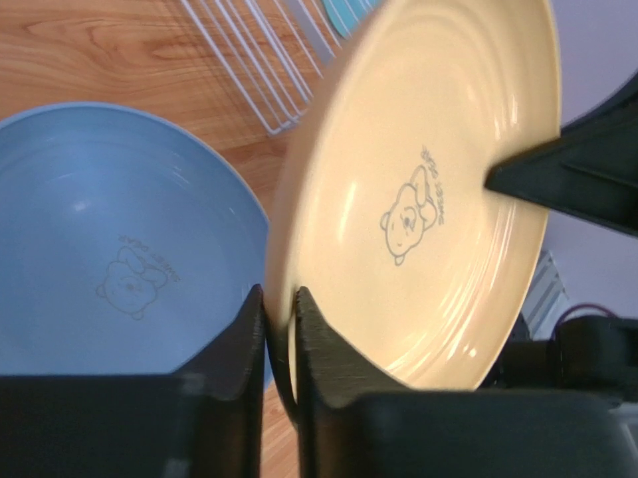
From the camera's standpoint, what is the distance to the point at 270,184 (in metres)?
0.367

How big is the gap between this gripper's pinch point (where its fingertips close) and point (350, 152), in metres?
0.057

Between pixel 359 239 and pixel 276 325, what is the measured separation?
65 mm

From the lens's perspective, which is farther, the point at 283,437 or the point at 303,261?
the point at 283,437

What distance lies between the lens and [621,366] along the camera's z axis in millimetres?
421

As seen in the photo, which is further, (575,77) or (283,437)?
(575,77)

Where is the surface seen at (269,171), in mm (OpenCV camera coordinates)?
(-44, -58, 371)

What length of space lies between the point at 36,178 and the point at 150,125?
2.96 inches

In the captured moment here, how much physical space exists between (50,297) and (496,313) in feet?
0.809

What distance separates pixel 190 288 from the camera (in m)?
0.273

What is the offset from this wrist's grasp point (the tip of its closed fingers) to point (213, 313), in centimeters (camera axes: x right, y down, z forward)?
(-5.7, 2.9, 13.2)

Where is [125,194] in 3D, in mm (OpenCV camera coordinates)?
(-119, -27, 255)

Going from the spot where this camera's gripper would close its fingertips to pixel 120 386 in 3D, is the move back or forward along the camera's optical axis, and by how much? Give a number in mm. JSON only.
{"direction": "back", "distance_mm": 116}

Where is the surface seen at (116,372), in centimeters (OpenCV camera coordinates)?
(-11.2, 7.4, 22.8)

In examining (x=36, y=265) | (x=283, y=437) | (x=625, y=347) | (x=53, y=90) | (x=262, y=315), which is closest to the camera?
(x=262, y=315)

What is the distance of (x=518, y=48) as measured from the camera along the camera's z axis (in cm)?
20.5

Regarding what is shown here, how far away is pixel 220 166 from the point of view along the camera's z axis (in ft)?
0.966

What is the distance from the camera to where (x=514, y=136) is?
0.766ft

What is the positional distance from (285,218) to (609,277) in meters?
0.813

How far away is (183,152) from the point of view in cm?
28.0

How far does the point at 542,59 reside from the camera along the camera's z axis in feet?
0.696

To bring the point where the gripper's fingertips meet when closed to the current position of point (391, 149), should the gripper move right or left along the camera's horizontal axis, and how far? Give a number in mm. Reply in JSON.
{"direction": "right", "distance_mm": 41}

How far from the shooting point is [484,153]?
0.751ft

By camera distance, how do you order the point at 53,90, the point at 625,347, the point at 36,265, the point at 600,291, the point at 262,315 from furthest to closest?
the point at 600,291 > the point at 625,347 > the point at 53,90 > the point at 36,265 > the point at 262,315

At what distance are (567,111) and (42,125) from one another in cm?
72.0

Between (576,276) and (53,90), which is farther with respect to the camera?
(576,276)

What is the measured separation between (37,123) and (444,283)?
22.7cm
